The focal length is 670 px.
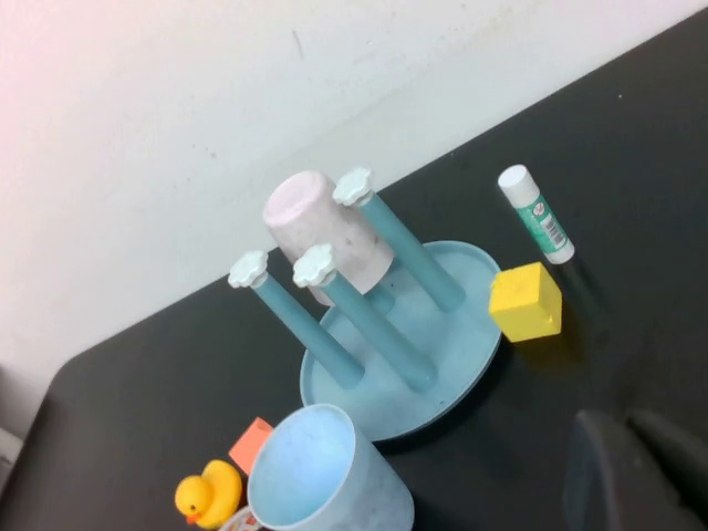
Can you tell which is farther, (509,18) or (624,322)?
(509,18)

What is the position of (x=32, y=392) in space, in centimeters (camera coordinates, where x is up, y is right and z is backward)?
(-14.6, -38.4, -82.9)

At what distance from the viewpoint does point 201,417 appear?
21.94 inches

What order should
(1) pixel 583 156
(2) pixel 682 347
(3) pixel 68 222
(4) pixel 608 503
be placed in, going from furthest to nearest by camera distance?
(3) pixel 68 222, (1) pixel 583 156, (2) pixel 682 347, (4) pixel 608 503

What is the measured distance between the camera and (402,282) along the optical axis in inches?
19.83

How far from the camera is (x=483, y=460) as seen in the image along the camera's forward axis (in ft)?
1.214

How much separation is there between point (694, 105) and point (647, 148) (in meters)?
0.043

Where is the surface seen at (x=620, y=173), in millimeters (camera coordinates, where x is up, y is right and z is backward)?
(68, 186, -455)

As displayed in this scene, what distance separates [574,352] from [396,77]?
0.292m

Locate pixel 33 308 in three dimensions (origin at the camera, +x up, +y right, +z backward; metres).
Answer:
(-0.039, -0.348, -0.754)

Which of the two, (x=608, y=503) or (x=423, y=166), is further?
(x=423, y=166)

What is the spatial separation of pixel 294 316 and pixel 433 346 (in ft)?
0.310

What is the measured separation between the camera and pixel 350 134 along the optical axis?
602 millimetres

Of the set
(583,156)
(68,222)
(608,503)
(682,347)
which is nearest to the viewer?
(608,503)

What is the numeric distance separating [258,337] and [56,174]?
9.83 inches

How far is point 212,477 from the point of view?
18.35 inches

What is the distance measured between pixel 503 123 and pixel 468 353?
0.808 feet

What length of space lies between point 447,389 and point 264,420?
0.136 meters

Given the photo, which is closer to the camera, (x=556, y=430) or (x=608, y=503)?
(x=608, y=503)

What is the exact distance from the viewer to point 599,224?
436 millimetres

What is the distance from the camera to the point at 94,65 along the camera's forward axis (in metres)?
0.559

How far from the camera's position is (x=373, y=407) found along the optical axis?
1.438 ft

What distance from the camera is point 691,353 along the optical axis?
1.119ft
